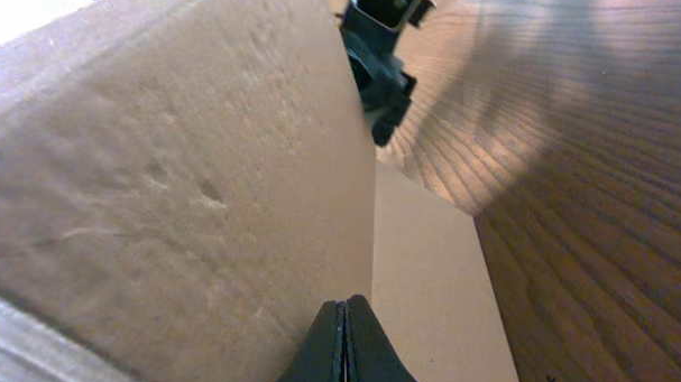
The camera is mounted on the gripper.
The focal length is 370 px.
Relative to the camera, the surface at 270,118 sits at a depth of 13 cm.
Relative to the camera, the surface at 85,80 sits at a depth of 6 cm.
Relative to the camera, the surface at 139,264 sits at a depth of 6 cm.
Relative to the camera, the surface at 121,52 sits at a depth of 7 cm.
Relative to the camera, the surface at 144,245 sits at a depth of 6 cm.
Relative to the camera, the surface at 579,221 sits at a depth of 20 cm.
